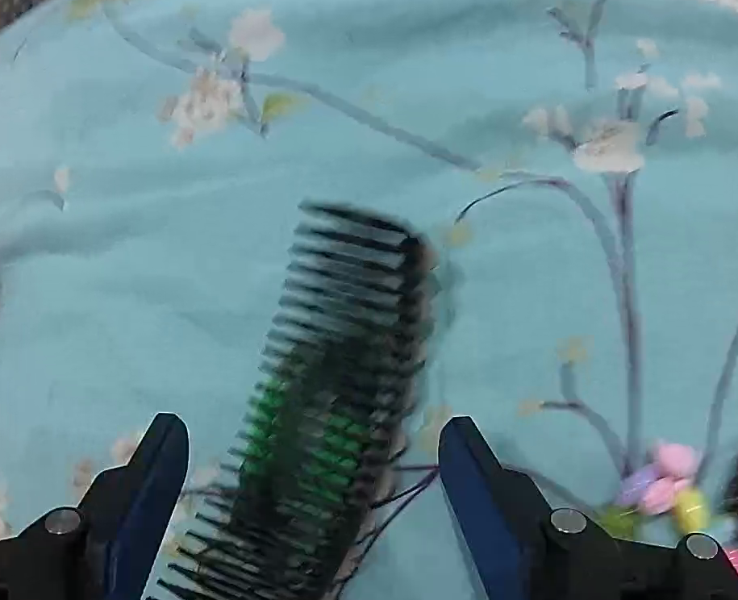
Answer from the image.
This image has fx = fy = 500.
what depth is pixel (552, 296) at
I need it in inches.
5.4in from the camera.
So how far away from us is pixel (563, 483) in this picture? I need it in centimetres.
Close to 11.2cm.
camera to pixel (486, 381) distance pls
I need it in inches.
Maybe 5.3in.
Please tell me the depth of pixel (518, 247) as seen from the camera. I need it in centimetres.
Looks like 14.8cm.
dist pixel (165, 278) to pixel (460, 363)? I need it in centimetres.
Around 12.1cm.
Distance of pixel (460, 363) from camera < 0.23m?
Yes
